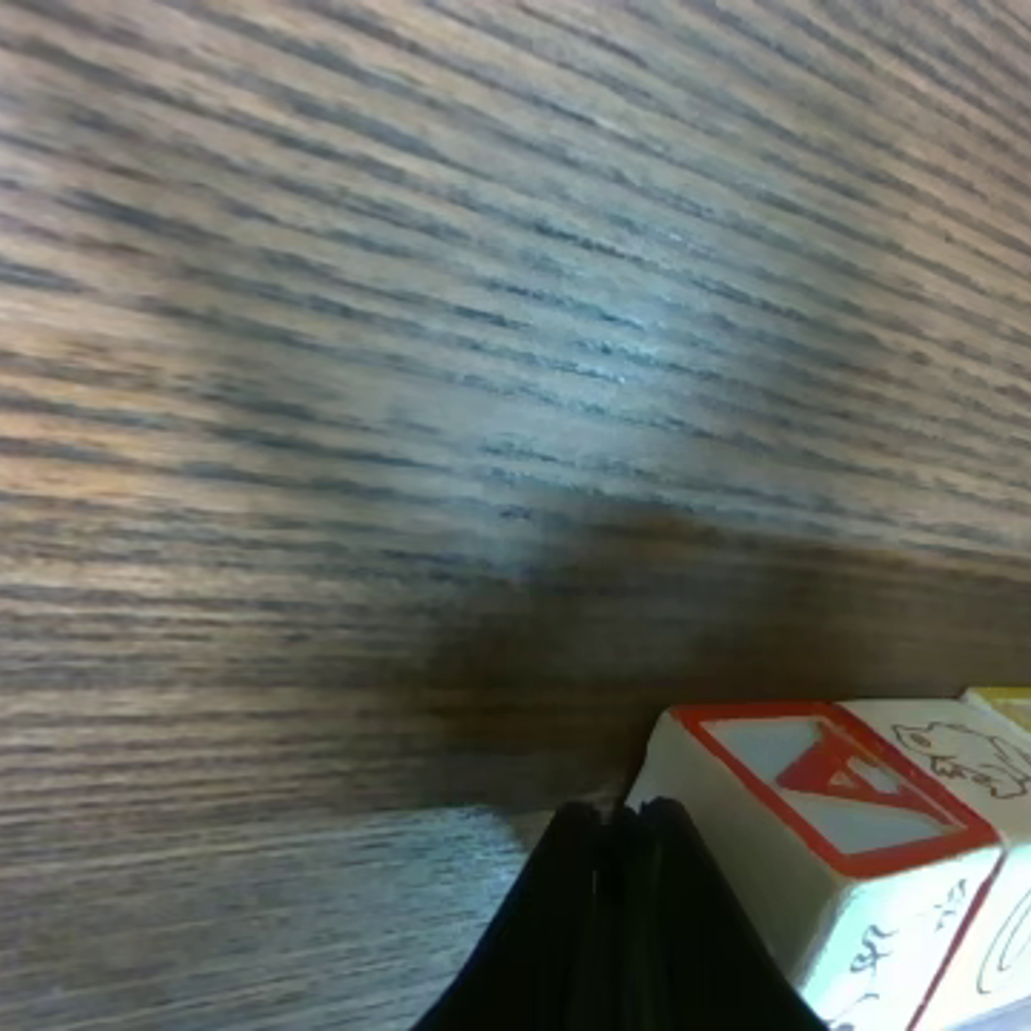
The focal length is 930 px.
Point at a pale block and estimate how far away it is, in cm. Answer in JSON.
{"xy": [857, 854], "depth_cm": 9.1}
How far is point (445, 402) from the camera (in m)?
0.078
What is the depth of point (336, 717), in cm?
8.5
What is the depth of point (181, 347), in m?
0.065
